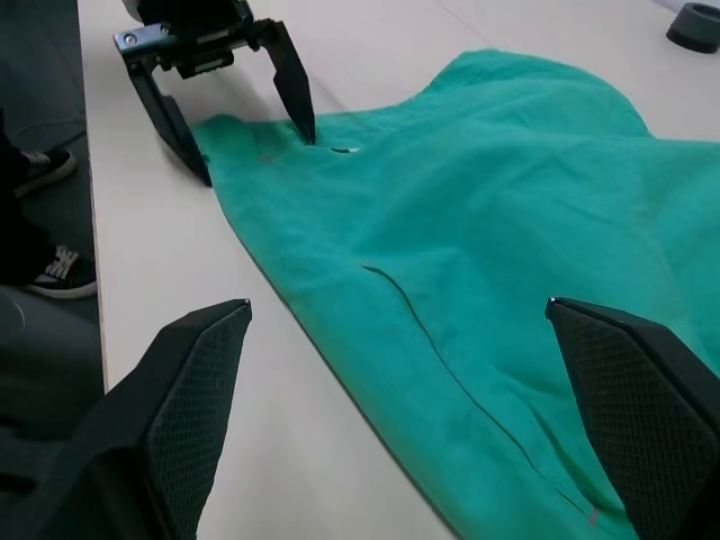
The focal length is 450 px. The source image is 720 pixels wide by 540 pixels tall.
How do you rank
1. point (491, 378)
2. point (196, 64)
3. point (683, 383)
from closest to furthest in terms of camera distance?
point (683, 383), point (491, 378), point (196, 64)

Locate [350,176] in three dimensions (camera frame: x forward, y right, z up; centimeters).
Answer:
(26.4, -0.2, 5.6)

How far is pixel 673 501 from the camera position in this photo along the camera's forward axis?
6.3cm

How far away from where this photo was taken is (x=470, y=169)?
221mm

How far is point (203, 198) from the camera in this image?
0.26 meters

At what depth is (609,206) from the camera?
8.07 inches

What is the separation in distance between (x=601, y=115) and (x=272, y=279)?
0.761 ft

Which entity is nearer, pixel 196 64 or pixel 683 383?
pixel 683 383

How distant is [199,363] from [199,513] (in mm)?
24

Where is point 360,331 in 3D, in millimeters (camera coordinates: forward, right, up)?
(186, 3, -26)

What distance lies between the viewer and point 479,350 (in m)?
0.18

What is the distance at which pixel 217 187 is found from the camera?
26.2 centimetres

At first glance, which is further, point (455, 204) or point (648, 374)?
point (455, 204)

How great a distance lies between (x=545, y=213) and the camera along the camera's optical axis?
0.20 metres

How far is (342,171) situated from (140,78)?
0.13 m

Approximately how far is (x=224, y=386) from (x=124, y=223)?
0.20 m

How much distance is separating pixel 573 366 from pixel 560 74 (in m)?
0.29

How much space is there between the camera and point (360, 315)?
0.19m

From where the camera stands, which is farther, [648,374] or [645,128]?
[645,128]

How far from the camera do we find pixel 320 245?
222mm

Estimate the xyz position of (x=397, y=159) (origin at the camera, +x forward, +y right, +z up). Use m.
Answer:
(0.261, 0.026, 0.065)

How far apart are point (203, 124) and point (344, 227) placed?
0.456 feet

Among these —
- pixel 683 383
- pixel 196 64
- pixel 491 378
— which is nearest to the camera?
pixel 683 383
